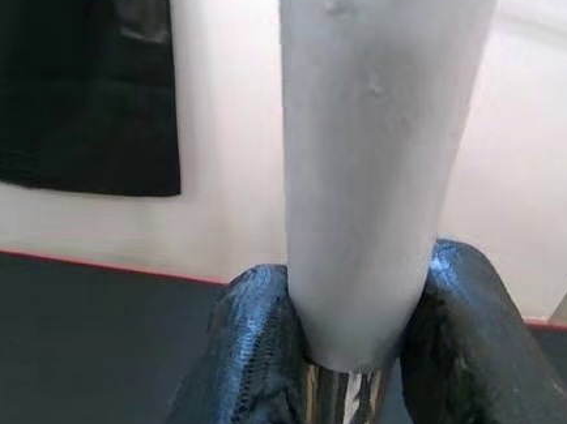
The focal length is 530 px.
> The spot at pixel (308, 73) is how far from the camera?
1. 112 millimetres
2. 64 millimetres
2
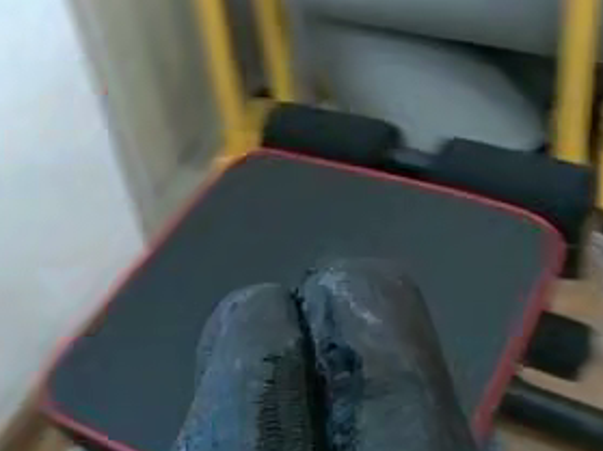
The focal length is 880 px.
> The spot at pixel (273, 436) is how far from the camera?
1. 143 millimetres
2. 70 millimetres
2
